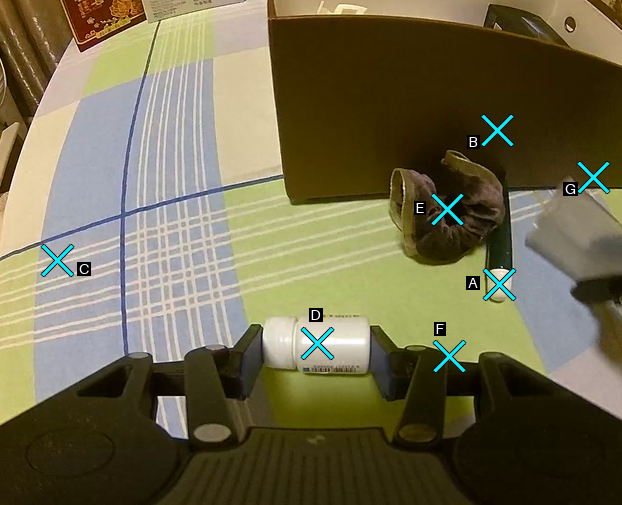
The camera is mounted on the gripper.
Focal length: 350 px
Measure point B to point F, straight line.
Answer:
13 centimetres.
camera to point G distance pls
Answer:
21 centimetres.
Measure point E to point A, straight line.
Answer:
5 centimetres.
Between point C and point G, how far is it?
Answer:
41 centimetres.
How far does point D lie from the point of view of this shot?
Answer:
14 centimetres.
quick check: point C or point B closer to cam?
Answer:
Point B.
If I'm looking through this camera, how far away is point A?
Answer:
18 centimetres.
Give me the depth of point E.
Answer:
19 centimetres.
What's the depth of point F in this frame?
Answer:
17 centimetres.
